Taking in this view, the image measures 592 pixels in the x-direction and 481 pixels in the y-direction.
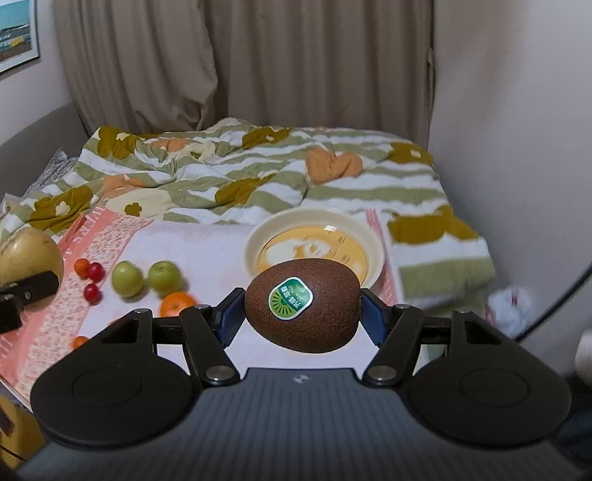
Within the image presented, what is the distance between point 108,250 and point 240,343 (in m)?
0.336

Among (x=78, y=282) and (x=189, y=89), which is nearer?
(x=78, y=282)

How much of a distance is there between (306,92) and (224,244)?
1159 millimetres

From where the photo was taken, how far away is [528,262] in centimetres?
55.8

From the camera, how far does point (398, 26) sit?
1.019 metres

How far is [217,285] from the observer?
14.87 inches

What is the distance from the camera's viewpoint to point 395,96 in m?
1.287

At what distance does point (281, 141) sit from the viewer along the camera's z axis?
1162 mm

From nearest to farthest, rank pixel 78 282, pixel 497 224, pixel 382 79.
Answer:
pixel 78 282 < pixel 497 224 < pixel 382 79

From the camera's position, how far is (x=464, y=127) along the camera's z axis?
0.889m

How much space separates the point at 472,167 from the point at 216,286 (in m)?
0.956

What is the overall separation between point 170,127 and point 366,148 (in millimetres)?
1062

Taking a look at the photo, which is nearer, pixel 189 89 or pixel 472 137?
pixel 472 137

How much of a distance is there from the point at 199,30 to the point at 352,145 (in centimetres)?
92.5

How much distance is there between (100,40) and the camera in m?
0.981

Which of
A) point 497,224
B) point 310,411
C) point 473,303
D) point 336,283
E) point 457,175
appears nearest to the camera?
point 310,411

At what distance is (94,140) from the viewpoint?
100.1cm

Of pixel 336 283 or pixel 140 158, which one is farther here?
pixel 140 158

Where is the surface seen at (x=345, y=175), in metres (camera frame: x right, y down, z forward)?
(0.163, -0.180, 0.947)

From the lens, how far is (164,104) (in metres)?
1.261

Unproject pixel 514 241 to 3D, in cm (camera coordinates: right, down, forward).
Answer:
(63.3, 4.1, 63.2)

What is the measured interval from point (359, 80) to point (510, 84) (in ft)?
2.728

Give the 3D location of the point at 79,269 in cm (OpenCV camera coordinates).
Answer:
(-39.0, 7.4, 37.1)
